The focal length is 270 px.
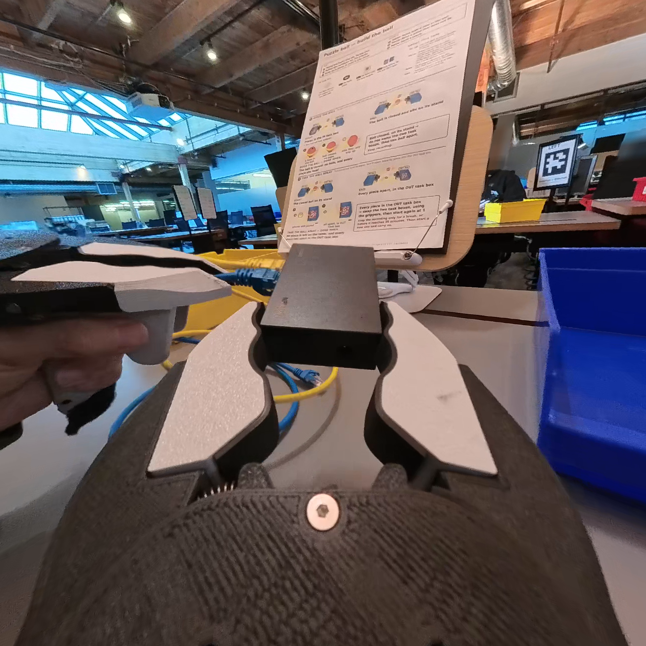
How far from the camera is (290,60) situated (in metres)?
4.869

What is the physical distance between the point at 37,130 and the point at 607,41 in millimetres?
10085

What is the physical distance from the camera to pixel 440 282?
1877 millimetres

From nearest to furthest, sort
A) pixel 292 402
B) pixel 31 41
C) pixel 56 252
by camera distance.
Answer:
pixel 56 252
pixel 292 402
pixel 31 41

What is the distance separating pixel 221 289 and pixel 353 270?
0.077 metres

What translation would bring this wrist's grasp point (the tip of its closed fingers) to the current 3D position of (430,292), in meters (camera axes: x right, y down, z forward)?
(0.213, -0.053, 0.392)

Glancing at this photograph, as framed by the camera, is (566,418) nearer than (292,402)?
Yes

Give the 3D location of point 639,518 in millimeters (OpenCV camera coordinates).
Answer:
(174, 108, 149)

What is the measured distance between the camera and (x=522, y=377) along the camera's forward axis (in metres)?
0.272

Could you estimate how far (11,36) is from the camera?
11.328ft

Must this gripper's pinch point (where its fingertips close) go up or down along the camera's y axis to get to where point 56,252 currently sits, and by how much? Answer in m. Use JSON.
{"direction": "up", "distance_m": 0.032}

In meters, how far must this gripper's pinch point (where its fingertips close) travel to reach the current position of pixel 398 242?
0.298

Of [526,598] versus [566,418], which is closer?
[526,598]

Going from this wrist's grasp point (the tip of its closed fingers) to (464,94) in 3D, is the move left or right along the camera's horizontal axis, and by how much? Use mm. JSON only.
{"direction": "right", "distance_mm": 200}

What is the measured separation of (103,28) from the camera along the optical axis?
370.6cm

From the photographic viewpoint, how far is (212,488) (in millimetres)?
64

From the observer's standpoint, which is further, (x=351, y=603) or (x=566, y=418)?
(x=566, y=418)

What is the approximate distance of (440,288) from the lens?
21.70 inches

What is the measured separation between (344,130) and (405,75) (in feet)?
0.393

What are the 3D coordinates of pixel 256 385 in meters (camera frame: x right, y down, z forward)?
(-0.020, 0.019, 0.081)

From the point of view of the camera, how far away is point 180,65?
4.666m

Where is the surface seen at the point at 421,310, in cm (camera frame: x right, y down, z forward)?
(16.9, -2.2, 46.3)

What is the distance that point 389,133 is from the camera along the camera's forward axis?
43.3 cm

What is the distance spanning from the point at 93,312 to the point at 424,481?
16.9cm

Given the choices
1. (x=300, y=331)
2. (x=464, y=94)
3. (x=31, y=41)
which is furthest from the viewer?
(x=31, y=41)

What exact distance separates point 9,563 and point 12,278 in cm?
16.8

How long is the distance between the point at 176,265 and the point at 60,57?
629.4 cm
